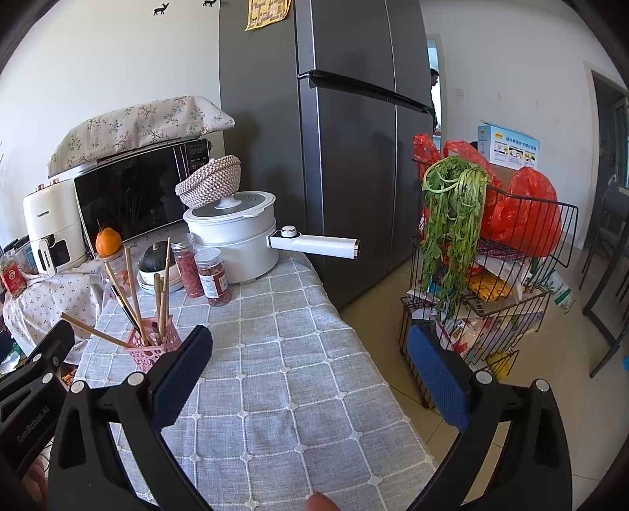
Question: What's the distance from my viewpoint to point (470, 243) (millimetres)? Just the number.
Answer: 285

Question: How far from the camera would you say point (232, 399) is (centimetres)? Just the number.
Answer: 31.0

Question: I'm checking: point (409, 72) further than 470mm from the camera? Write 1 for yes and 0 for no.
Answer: 1

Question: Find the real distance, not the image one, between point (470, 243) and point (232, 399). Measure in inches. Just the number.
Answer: 16.3

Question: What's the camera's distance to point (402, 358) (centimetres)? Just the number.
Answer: 70.8

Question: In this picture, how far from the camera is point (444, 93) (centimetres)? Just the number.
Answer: 193.9

